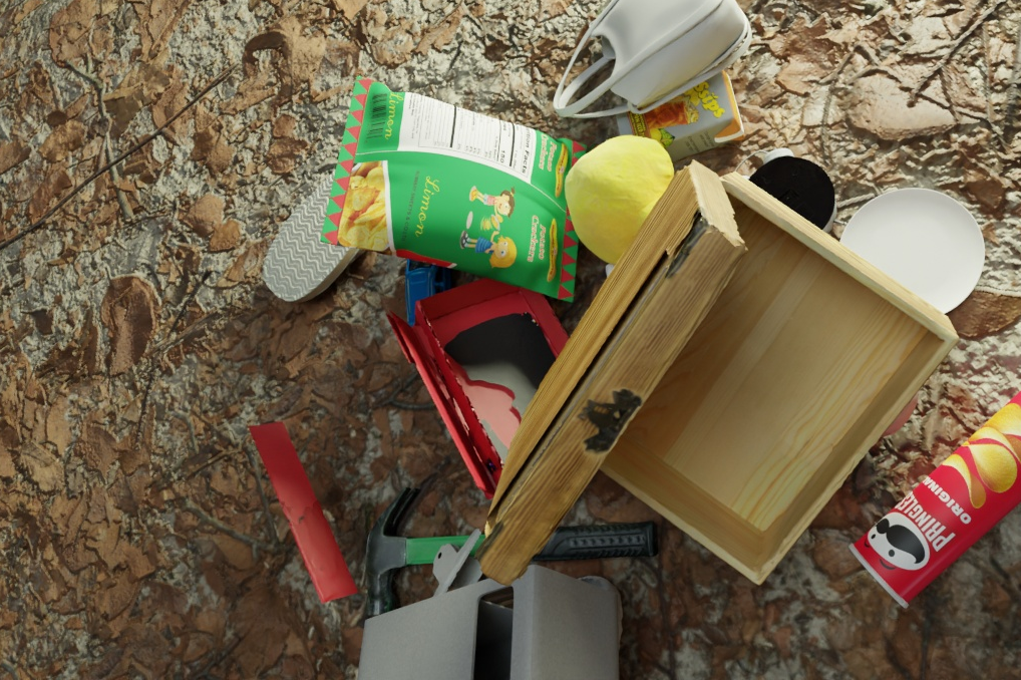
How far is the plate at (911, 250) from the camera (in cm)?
88.9
